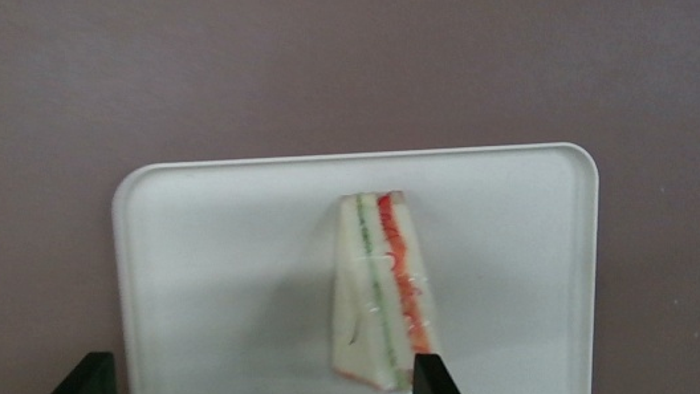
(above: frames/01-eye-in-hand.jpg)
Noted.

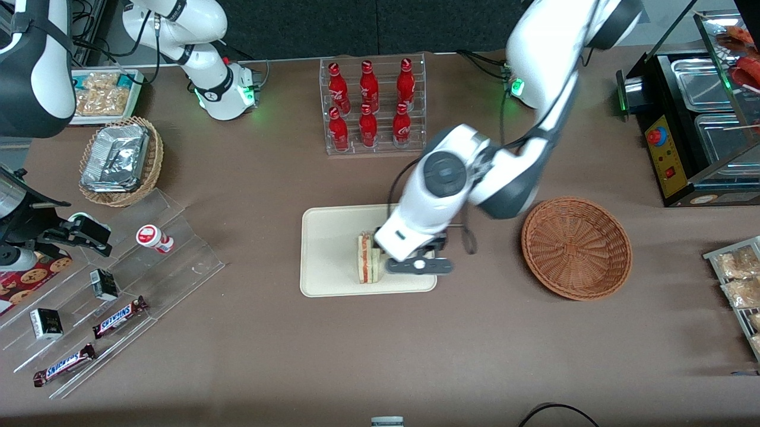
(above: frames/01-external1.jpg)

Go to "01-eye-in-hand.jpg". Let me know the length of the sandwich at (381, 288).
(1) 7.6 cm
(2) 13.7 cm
(2)
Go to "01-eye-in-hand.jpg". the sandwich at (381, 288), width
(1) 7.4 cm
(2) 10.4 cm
(1)
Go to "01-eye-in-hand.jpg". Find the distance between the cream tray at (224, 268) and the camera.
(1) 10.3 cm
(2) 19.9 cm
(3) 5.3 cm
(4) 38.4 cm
(4)
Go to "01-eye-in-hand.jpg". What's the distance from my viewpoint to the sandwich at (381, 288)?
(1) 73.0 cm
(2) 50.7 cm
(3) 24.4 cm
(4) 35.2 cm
(4)
